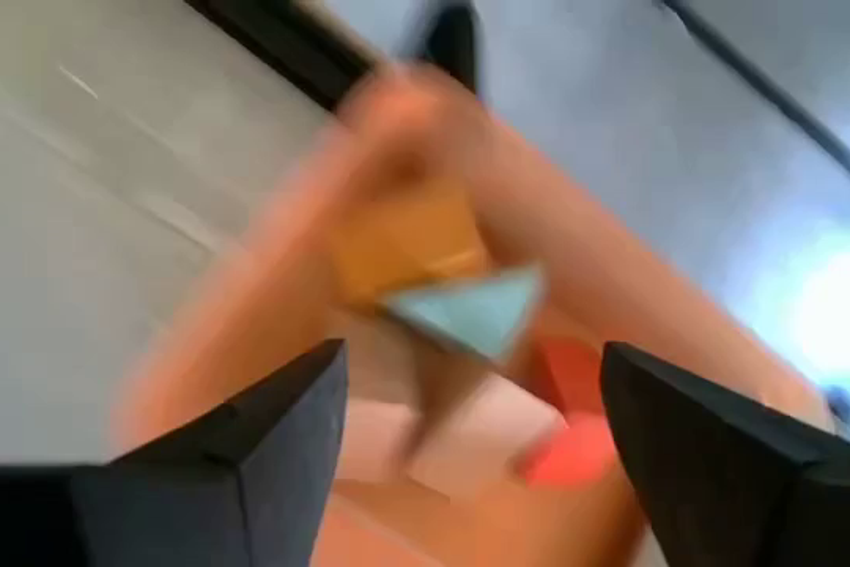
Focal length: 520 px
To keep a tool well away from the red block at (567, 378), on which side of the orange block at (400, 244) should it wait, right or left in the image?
left
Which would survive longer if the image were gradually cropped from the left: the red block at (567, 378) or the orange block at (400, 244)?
the red block
